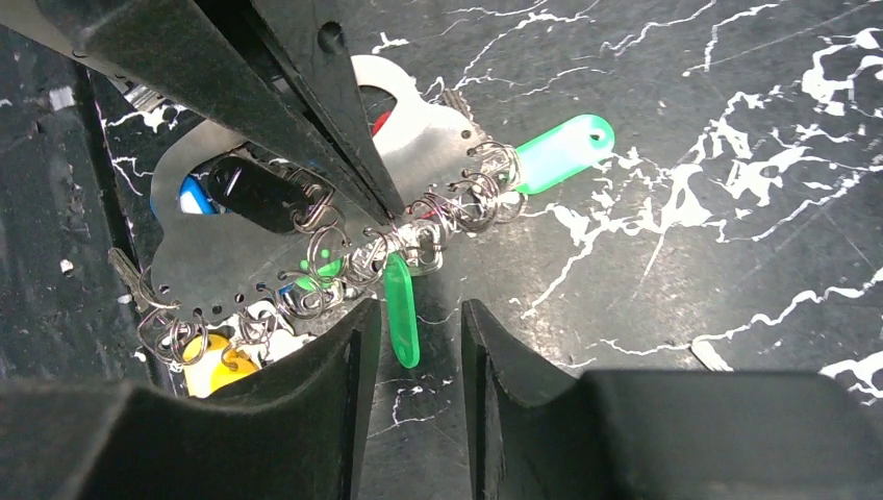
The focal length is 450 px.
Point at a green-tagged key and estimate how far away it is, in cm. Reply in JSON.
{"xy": [575, 146], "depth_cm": 19.6}
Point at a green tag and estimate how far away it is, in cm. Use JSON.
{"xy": [397, 273], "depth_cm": 18.5}
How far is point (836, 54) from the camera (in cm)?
20.2
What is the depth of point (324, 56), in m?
0.121
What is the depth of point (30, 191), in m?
0.198
